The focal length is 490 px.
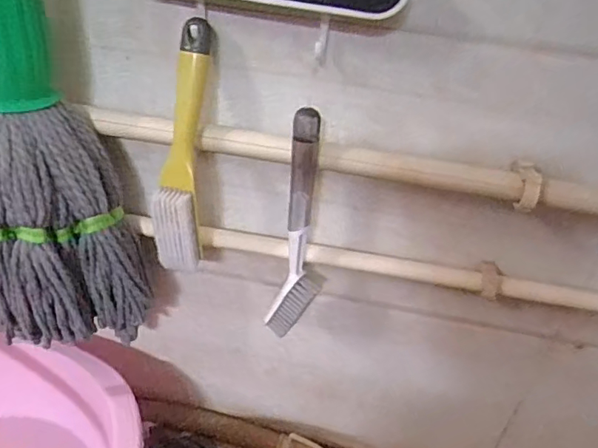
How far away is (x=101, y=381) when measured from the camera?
23.39 inches

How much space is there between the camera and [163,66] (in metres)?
0.457

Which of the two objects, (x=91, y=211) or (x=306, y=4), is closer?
(x=306, y=4)

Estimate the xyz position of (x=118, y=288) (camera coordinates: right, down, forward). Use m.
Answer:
(-0.182, 0.066, 0.501)

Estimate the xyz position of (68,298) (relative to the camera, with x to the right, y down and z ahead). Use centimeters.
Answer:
(-22.1, 7.1, 47.4)

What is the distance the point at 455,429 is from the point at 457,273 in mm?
293

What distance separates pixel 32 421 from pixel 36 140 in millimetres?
417

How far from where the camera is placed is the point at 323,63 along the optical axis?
16.87 inches

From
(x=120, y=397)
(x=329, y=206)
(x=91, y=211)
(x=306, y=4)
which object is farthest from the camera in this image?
(x=120, y=397)

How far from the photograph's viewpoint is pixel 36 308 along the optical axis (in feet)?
1.567

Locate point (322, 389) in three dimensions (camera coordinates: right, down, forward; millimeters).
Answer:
(32, 230, 686)

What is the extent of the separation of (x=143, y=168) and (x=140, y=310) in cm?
14.8

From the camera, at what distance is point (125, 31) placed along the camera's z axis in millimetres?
449

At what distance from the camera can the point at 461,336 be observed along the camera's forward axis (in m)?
0.572

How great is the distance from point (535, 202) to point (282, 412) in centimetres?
48.4

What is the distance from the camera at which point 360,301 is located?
1.860 feet

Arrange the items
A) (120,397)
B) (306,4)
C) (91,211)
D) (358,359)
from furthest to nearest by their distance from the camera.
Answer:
1. (358,359)
2. (120,397)
3. (91,211)
4. (306,4)

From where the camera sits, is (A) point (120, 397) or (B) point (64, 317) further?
(A) point (120, 397)

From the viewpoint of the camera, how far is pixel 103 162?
461mm

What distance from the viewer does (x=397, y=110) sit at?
0.459 m

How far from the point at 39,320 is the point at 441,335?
43.1 centimetres

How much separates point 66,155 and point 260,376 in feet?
1.336

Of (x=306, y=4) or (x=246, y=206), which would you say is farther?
(x=246, y=206)
